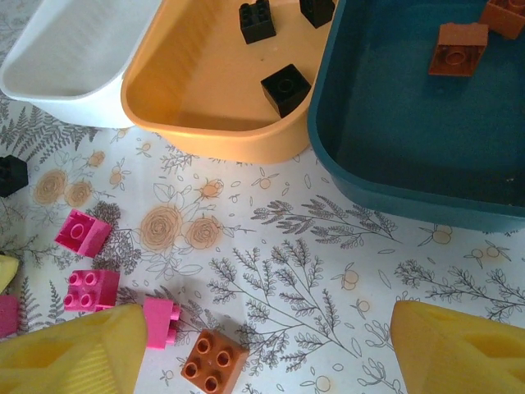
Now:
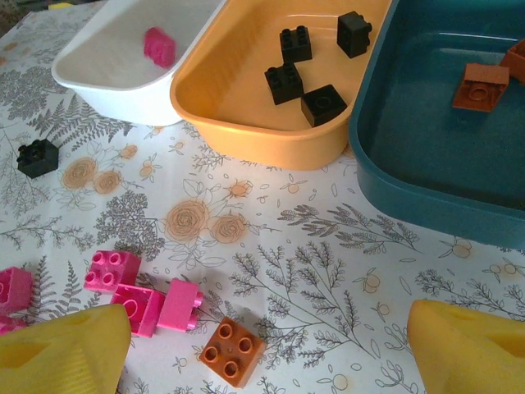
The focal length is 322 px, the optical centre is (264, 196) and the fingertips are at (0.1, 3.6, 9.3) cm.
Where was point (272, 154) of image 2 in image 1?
[239, 152]
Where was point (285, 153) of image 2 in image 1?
[252, 151]
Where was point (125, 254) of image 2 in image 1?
[100, 273]
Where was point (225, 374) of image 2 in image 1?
[207, 389]
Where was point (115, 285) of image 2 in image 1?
[93, 306]
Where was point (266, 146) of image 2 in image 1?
[230, 146]
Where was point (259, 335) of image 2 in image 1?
[241, 342]
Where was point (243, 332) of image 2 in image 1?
[221, 345]
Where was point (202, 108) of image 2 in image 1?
[162, 108]
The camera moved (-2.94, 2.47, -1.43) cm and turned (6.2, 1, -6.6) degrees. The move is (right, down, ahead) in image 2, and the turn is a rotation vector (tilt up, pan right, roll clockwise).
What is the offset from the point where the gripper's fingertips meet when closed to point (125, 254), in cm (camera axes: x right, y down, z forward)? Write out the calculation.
Same point in image 1: (100, 273)
Lens distortion: small
Without the rotation = (100, 273) rotated by (-6.2, -1, 6.6) degrees = (78, 291)
Parallax in x = 78 - 125 = -47 px
Pixels from centre = 78 - 264 = -186 px
Depth = (focal length × move right - pixels from centre × move ahead) / parallax = (322 × (-2.94) - (-186) × (-1.43)) / (-47) = (-946.68 - 265.98) / (-47) = -1212.66 / (-47) = 25.8 cm
Right of the camera ≈ -11.3 cm
Down from the camera ≈ 4.7 cm
Offset = (right, down, depth) - fingertips = (-11.3, 4.7, 25.8) - (0.1, 3.6, 9.3) = (-11.4, 1.1, 16.5) cm
Is that point where the fingertips would close? no
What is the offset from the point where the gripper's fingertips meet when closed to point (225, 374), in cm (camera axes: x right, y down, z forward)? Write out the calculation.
Same point in image 1: (207, 389)
Lens distortion: small
Without the rotation = (207, 389) rotated by (-6.2, -1, 6.6) degrees = (171, 432)
Parallax in y = 432 - 374 = 58 px
Pixels from centre = 432 - 196 = 236 px
Depth = (focal length × move down - pixels from centre × move ahead) / parallax = (322 × 2.47 - 236 × (-1.43)) / 58 = (795.34 - (-337.48)) / 58 = 1132.82 / 58 = 19.5 cm
Right of the camera = (x - centre x) × depth / focal length = (225 - 264) × 19.5 / 322 = -2.4 cm
Down from the camera = (y - centre y) × depth / focal length = (374 - 196) × 19.5 / 322 = 10.8 cm
Offset = (right, down, depth) - fingertips = (-2.4, 10.8, 19.5) - (0.1, 3.6, 9.3) = (-2.5, 7.2, 10.2) cm
Is that point where the fingertips would close? no
